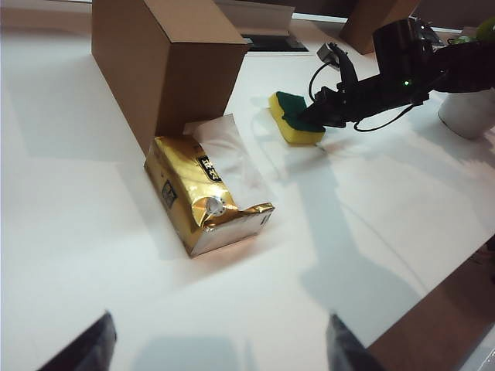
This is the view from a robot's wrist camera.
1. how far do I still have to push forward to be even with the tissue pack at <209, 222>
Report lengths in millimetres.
231 mm
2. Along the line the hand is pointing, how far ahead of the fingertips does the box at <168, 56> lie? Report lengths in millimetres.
290 mm
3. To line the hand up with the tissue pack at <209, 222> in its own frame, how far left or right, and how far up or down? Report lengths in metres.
0.039 m to the left, then 0.127 m down
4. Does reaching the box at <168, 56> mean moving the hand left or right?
left
